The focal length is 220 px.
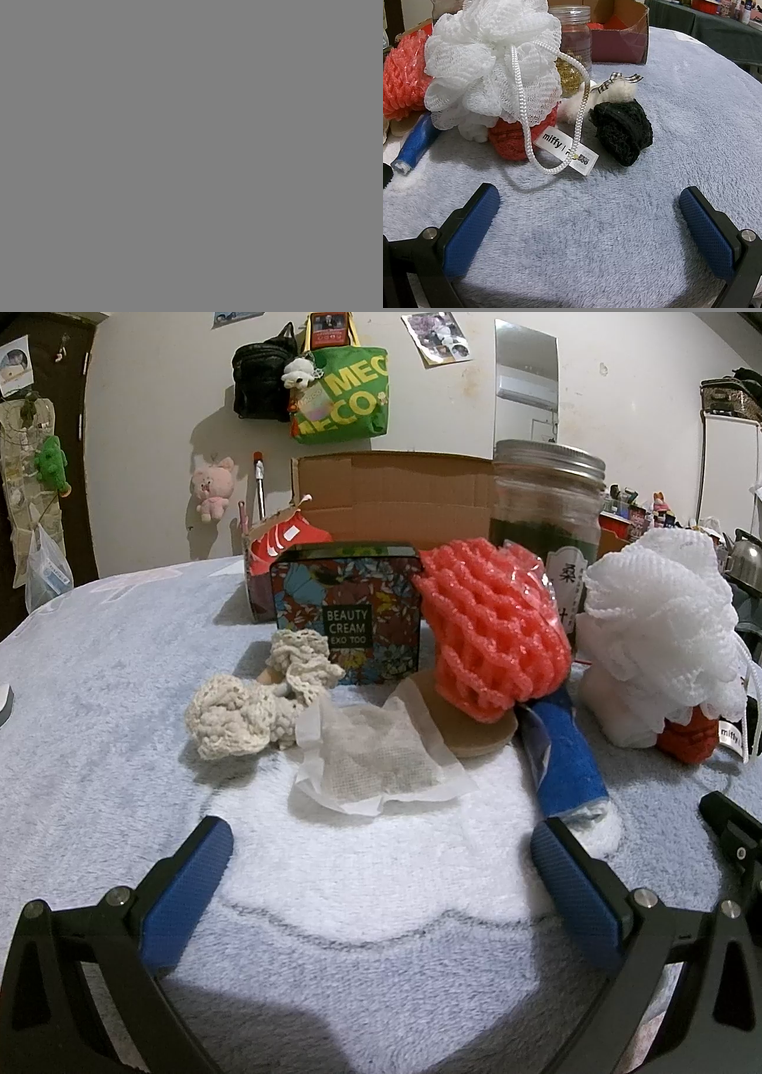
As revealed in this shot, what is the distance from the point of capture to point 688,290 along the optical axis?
0.219 feet

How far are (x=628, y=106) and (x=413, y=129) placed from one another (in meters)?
0.153

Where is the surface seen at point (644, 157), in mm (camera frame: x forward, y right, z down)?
(122, 41, 3)

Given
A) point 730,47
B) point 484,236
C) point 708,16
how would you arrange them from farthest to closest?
1. point 730,47
2. point 708,16
3. point 484,236

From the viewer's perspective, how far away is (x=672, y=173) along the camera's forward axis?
0.368 ft

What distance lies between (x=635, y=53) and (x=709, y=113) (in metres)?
0.121

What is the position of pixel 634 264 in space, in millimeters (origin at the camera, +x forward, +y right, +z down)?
(79, 24, 46)

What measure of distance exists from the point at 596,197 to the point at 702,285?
2.57 inches

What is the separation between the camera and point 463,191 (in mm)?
106

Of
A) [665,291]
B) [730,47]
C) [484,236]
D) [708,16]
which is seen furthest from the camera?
[730,47]

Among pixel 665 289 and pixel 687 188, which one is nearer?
pixel 665 289

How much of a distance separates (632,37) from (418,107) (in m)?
0.227

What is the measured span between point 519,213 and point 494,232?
0.015 m

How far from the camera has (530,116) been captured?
101mm

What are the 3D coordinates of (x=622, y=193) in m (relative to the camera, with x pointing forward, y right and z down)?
(0.105, 0.025, 0.020)

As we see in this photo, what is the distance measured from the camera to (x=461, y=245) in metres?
0.072

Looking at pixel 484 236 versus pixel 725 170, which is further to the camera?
pixel 725 170

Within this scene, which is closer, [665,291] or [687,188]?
[665,291]

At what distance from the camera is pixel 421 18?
3.673 ft

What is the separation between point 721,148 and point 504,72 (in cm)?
14.2

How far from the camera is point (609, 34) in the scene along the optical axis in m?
0.209

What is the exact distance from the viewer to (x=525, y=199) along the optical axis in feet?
0.338

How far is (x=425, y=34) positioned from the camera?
0.451ft
